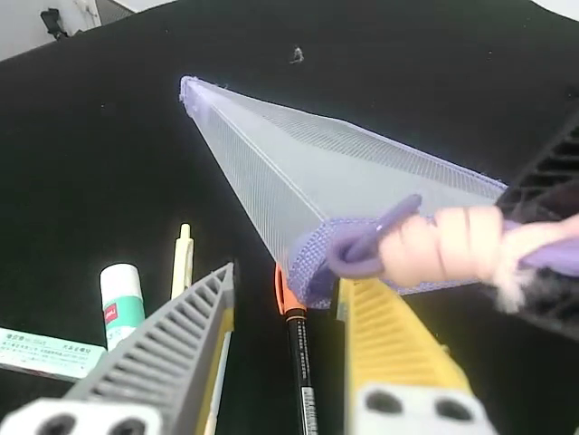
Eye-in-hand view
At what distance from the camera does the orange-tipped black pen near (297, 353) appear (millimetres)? 223 millimetres
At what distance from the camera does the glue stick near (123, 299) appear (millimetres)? 226 millimetres
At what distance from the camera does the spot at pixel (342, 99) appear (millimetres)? 392 millimetres
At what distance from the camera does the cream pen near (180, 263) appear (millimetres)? 260 millimetres
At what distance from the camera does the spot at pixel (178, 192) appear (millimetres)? 309 millimetres
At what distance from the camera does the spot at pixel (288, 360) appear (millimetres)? 226 millimetres
